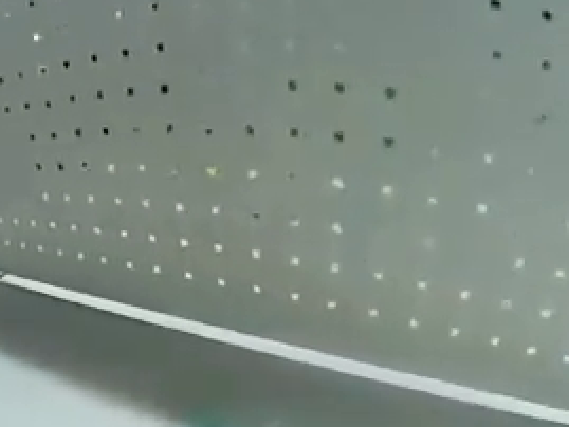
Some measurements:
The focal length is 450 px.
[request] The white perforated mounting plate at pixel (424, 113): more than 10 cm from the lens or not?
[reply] yes
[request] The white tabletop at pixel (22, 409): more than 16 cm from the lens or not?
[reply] yes
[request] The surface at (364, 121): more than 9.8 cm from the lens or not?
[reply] yes
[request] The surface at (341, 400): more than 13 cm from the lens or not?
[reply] yes
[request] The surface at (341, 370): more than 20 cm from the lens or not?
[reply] yes
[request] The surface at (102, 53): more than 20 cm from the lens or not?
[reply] yes
